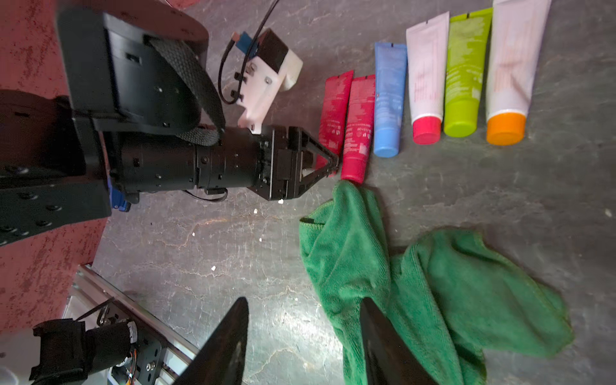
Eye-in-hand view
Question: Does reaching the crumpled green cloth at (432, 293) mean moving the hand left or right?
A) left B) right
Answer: B

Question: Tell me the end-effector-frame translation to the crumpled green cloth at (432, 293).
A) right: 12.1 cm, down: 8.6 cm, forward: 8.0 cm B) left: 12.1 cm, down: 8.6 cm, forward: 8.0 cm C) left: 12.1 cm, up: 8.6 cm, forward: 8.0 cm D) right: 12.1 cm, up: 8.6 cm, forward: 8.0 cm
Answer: A

